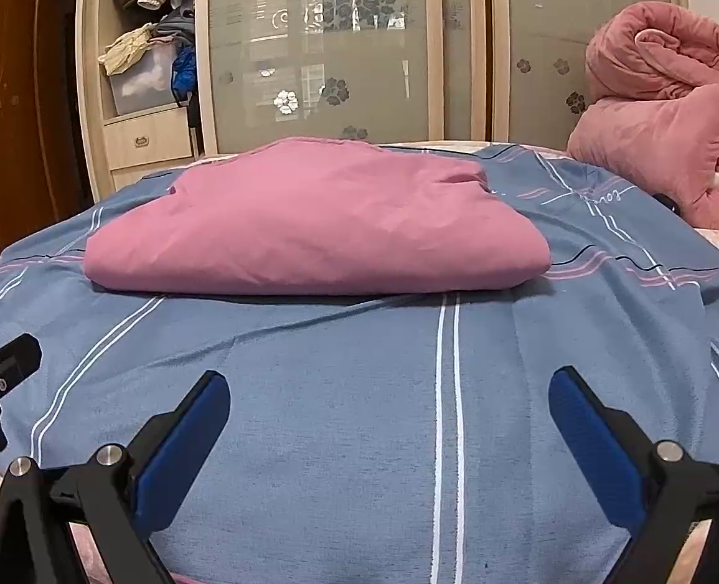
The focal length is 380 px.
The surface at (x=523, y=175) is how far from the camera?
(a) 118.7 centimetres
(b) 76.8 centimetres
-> b
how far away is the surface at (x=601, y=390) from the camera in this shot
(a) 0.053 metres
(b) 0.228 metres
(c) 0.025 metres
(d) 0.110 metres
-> b
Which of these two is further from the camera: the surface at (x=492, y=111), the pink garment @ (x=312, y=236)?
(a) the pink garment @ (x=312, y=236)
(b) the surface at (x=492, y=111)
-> b
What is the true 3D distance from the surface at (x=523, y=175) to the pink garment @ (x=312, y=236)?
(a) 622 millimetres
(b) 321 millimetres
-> a
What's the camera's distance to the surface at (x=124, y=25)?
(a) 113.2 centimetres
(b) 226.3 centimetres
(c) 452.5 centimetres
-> a
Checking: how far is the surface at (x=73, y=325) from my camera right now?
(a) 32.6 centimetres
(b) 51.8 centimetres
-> a
